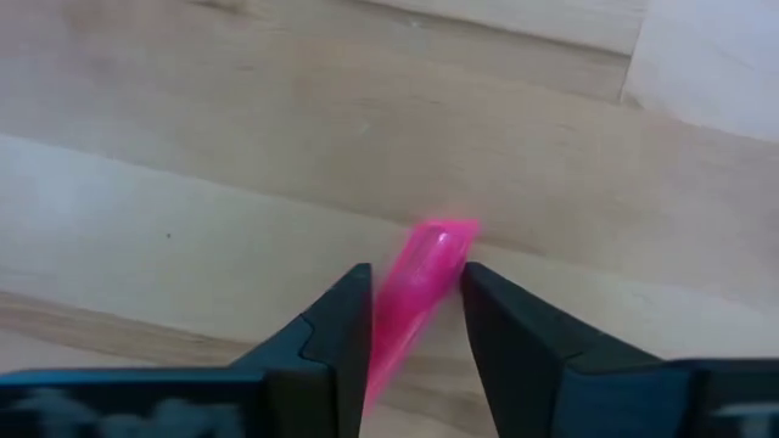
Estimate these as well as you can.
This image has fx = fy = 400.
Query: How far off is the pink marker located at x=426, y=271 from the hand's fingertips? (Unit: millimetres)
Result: 3
